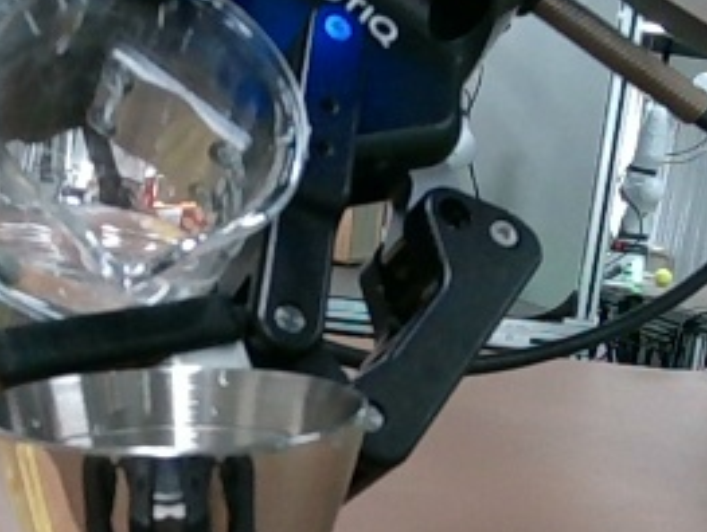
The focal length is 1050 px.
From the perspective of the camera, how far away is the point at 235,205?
0.18m

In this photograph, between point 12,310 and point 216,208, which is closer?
point 12,310

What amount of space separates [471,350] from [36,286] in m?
0.08

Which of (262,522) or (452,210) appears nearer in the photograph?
(262,522)

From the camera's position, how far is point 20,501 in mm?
110

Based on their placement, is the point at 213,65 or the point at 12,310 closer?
the point at 12,310

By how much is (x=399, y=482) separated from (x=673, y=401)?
0.63m

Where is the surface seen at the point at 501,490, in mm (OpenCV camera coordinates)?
(102, 157, 724)

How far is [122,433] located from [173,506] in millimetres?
35

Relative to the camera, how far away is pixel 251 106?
185 mm

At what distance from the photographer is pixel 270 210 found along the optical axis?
0.574 ft

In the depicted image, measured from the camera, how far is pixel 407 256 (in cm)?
21.0

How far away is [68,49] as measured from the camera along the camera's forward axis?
7.03 inches

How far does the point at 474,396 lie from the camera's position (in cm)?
110.8

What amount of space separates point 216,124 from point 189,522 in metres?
0.10

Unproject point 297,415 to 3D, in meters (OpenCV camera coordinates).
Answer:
(-0.007, 0.020, 0.134)

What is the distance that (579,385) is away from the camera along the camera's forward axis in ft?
4.17

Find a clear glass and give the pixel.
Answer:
(125, 154)
